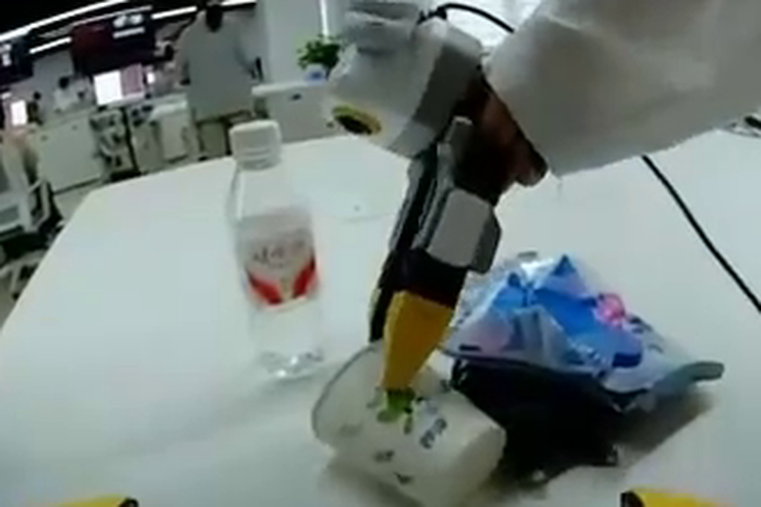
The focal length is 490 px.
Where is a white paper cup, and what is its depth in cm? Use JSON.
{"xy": [433, 452], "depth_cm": 22.0}
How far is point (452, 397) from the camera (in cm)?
24.1
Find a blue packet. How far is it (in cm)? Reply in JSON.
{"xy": [535, 313], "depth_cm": 26.8}
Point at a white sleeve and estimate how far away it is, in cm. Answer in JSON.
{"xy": [720, 47], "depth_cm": 16.6}
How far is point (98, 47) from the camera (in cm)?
273.1
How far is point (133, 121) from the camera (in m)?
3.303
